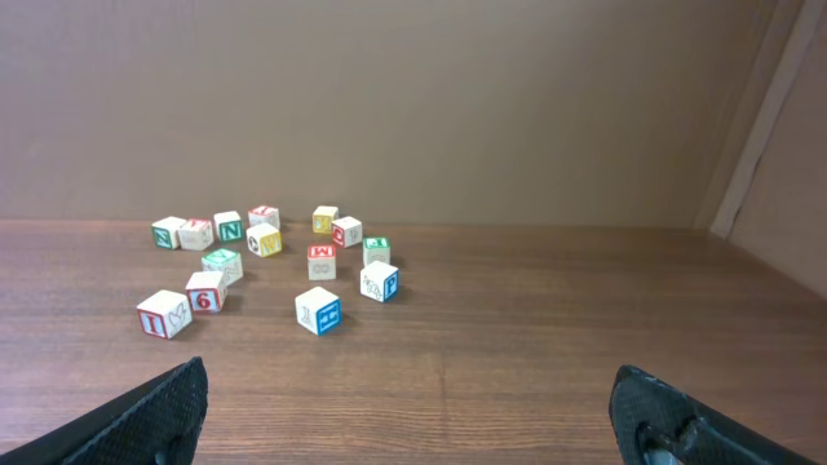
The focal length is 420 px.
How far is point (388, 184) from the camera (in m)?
0.619
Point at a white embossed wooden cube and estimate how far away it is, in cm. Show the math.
Location: (319, 252)
Edge pixels: (321, 246), (321, 279)
Size in the image = 279 - 246 = 33 px
Real size ~ 3.9 cm
Depth = focal length * real size / size in the image = 420 * 3.9 / 33 = 49.6 cm
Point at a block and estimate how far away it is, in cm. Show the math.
Location: (317, 302)
Edge pixels: (298, 322), (338, 298)
Size in the image = sqrt((338 - 298)**2 + (322 - 298)**2) = 47 px
Real size ~ 4.6 cm
Depth = focal length * real size / size in the image = 420 * 4.6 / 47 = 41.1 cm
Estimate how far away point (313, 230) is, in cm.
59.8
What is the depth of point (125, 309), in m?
0.419
